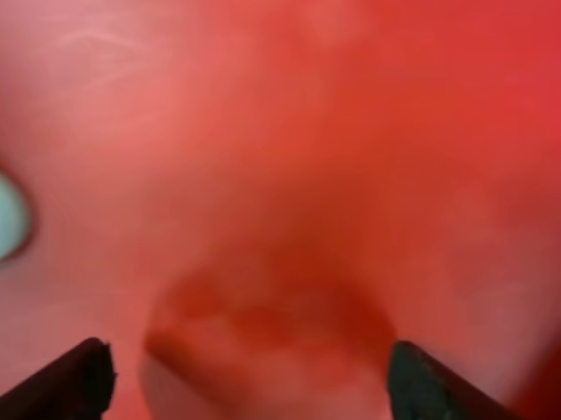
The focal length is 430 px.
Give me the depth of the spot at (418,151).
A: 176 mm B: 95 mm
B
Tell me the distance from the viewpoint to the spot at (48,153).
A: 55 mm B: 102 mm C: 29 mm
B
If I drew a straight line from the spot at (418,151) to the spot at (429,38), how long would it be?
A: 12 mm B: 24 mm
B
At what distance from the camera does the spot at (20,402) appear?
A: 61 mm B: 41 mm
A
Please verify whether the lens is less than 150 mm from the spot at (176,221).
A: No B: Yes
B
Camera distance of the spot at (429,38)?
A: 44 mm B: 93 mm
B
